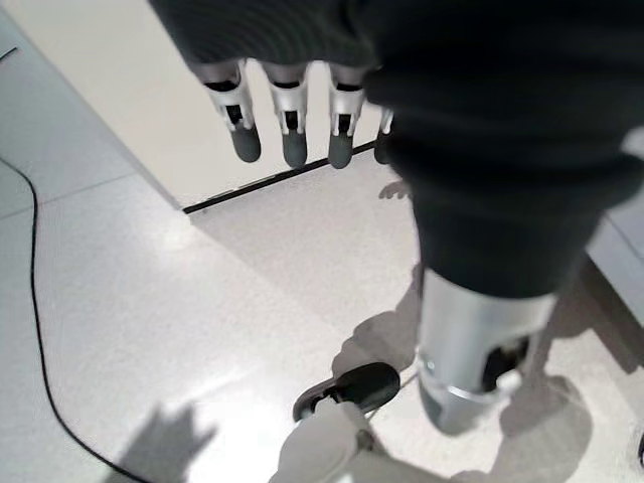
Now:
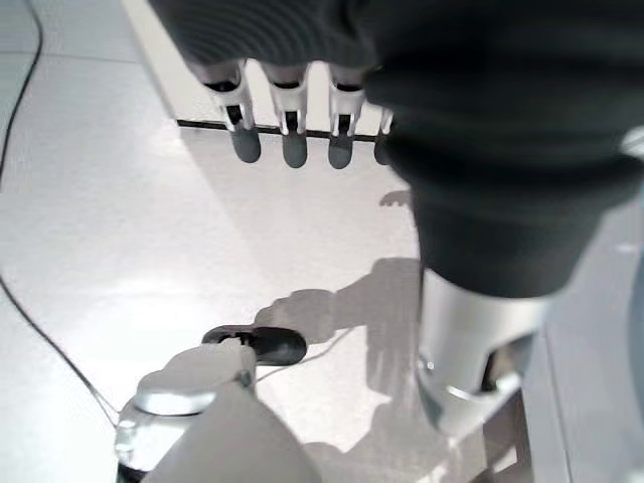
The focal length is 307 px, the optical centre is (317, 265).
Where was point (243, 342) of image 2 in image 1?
[336, 399]
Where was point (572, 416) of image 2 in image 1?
out of view
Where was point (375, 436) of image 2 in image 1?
[512, 440]
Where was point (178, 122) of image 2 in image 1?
[185, 210]
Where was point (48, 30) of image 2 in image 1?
[37, 181]
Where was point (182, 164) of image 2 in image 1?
[203, 248]
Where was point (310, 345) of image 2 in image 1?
[401, 372]
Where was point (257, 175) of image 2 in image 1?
[275, 225]
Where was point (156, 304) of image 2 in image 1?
[232, 393]
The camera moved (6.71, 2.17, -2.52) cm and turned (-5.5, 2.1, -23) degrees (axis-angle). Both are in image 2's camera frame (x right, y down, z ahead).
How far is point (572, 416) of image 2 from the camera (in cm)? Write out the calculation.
Match in image 1: out of view, so can't triangulate
Estimated depth ≈ 44.6 cm
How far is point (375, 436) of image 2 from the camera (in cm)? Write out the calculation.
Match in image 1: (512, 440)
Lens distortion: small
Corrected for the turn = (512, 440) rotated by (5.5, -2.1, 23) degrees = (415, 455)
Shift in x = 415 - 375 = 40 px
Pixels from centre = 415 - 317 = 98 px
Depth = (focal length · move right - pixels from centre · move ahead) / shift = (307 · 6.71 - 98 · (-2.52)) / 40 = (2059.97 - (-246.96)) / 40 = 2306.93 / 40 = 57.7 cm
